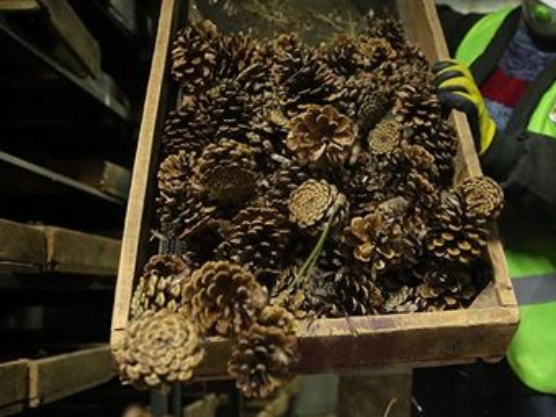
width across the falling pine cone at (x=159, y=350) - 7 cm
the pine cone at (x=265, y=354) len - 10 cm
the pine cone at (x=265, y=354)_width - 7 cm
